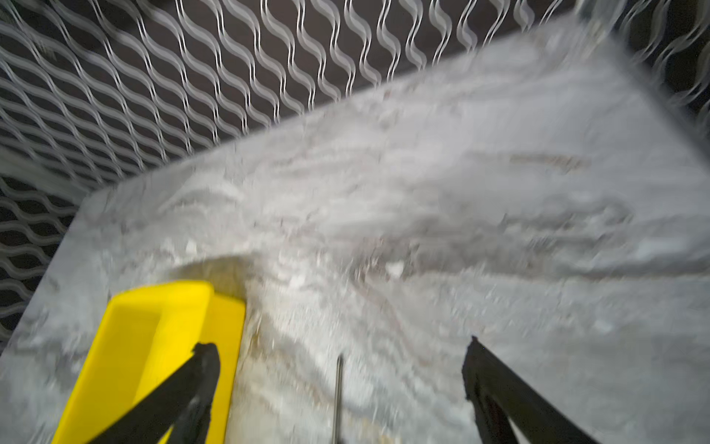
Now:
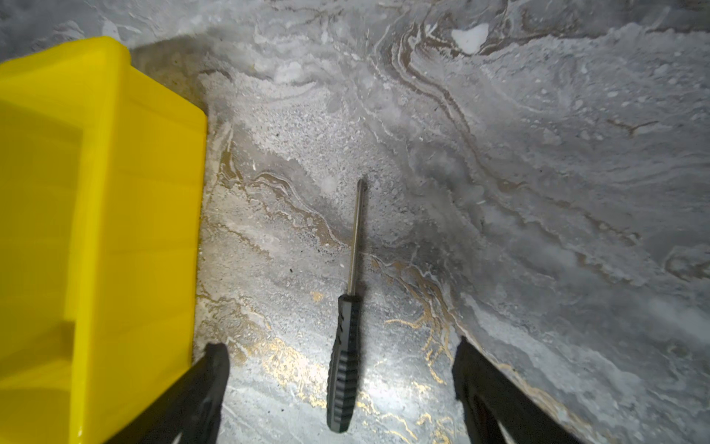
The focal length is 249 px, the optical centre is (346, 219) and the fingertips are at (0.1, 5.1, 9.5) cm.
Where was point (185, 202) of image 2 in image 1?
[225, 372]
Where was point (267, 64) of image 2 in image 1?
[285, 275]
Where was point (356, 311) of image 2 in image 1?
out of view
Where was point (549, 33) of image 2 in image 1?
[433, 270]
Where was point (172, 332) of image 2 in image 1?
out of view
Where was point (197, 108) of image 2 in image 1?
[240, 303]
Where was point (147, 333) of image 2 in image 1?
out of view
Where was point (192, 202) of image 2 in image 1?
[229, 372]
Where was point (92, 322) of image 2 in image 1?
out of view
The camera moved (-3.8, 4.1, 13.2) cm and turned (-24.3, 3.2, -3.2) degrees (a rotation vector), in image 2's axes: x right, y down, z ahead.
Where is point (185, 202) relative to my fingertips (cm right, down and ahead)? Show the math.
Match in image 1: (225, 372)
Lens distortion: small, but non-square pixels can throw off triangulation
Estimated depth ≈ 19.6 cm
Right of the camera = (x − centre x) × depth ÷ focal length = (185 − 346) × 19.6 ÷ 249 = -12.7 cm
Down from the camera = (y − centre y) × depth ÷ focal length = (202 − 219) × 19.6 ÷ 249 = -1.3 cm
Offset = (right, down, depth) − fingertips = (-12.7, -1.3, 19.6) − (0.1, 5.1, 9.5) = (-12.8, -6.4, 10.1) cm
If I closed now, would that point be between the fingertips? no
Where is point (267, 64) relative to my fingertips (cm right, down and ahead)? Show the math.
Match in image 1: (285, 275)
Lens distortion: small, but non-square pixels can throw off triangulation
Estimated depth ≈ 20.6 cm
Right of the camera ≈ -6.5 cm
Down from the camera ≈ -12.0 cm
Offset = (right, down, depth) − fingertips = (-6.5, -12.0, 20.6) − (0.1, 5.1, 9.5) = (-6.6, -17.1, 11.1) cm
If I closed now, would that point be between the fingertips? no
